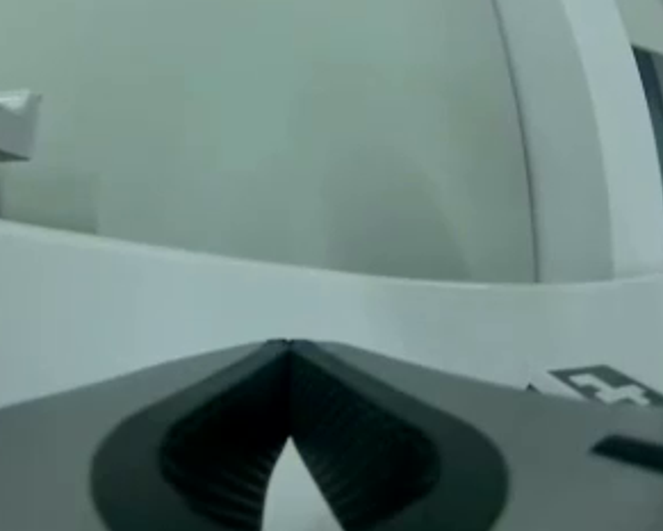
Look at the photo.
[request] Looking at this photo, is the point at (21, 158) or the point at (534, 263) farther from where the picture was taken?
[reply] The point at (534, 263).
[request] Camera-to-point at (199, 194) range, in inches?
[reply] 18.6 inches.
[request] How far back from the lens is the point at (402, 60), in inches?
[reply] 21.6 inches.
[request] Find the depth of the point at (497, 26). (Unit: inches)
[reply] 24.0 inches.
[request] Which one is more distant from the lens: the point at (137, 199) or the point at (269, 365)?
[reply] The point at (137, 199).
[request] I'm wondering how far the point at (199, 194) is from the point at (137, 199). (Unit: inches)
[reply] 3.6 inches.
